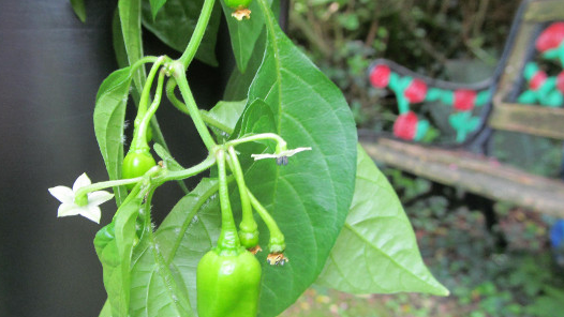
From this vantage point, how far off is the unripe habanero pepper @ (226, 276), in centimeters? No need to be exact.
The camera is 21 centimeters from the unripe habanero pepper @ (226, 276).
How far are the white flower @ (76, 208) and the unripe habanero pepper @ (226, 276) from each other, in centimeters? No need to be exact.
Roughly 6 centimeters.
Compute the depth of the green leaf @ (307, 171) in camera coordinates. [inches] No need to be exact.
I'd estimate 9 inches.
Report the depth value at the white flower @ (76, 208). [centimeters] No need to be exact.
23 centimeters.
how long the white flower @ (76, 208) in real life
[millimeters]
It's about 20 millimeters long.
